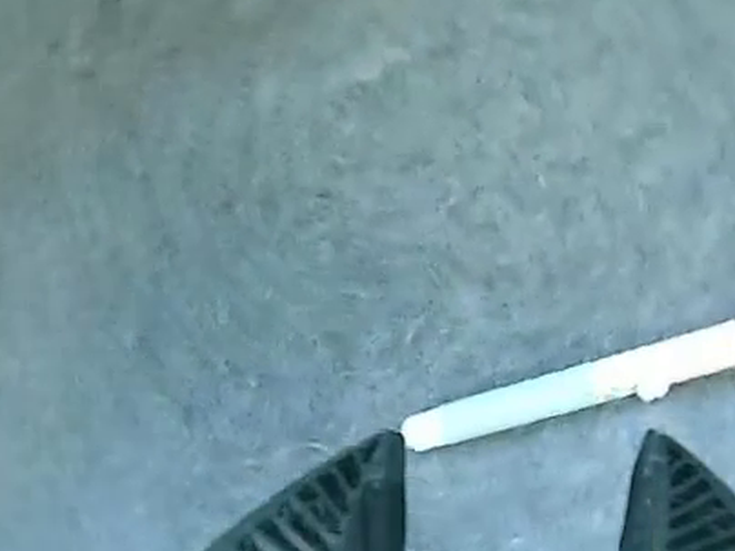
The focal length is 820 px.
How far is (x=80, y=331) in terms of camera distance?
320mm

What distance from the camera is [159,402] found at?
0.30 m

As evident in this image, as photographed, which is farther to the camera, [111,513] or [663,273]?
[111,513]

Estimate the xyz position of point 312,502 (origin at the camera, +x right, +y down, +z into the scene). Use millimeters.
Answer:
(-8, 31, 114)

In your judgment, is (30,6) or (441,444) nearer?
(441,444)

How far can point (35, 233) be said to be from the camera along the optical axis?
0.33 m

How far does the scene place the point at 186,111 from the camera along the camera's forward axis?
12.04 inches

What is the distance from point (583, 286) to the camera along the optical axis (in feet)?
0.78

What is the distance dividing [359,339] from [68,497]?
0.13m

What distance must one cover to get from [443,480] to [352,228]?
8.7 centimetres

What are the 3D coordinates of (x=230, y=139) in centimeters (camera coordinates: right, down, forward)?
(-4.7, -4.8, 29.7)

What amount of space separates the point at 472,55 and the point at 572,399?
11.1 centimetres

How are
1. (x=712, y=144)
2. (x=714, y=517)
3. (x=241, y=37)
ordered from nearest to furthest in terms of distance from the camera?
1. (x=714, y=517)
2. (x=712, y=144)
3. (x=241, y=37)

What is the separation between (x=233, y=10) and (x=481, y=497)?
0.615 ft

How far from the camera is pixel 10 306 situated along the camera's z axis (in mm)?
336

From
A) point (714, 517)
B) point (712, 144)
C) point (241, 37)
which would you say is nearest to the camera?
point (714, 517)

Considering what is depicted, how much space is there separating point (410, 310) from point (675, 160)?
0.09 metres

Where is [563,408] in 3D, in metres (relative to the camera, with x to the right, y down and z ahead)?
(0.057, 0.039, 0.236)

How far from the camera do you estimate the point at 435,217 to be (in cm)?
26.0

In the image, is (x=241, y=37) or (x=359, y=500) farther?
(x=241, y=37)

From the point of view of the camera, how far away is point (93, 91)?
1.066 ft

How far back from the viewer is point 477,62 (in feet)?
0.84

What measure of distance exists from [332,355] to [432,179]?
67mm
